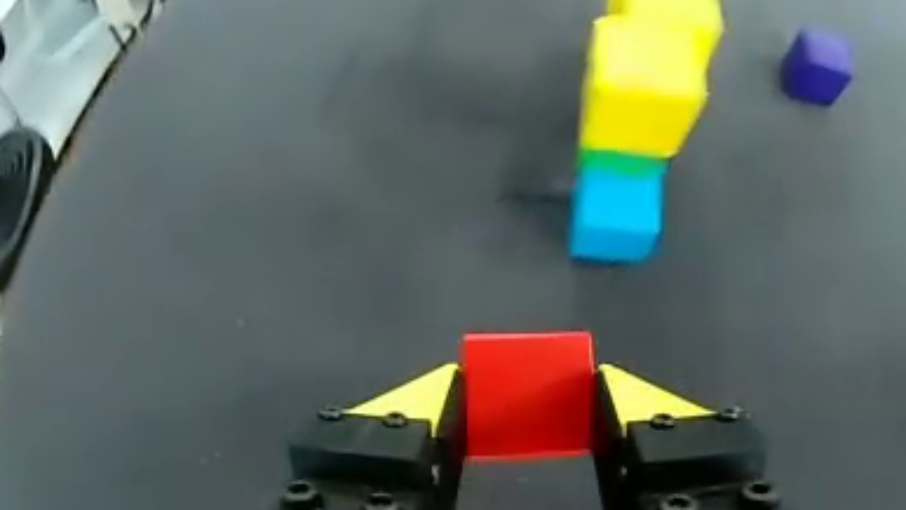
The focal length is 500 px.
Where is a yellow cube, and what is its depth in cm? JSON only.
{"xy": [648, 81], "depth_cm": 13.5}
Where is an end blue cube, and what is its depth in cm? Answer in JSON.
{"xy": [616, 207], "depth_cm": 18.2}
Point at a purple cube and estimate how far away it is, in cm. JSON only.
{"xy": [820, 57], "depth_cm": 23.2}
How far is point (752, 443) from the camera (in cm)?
6.8
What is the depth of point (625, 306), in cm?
19.7
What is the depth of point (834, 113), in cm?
25.2
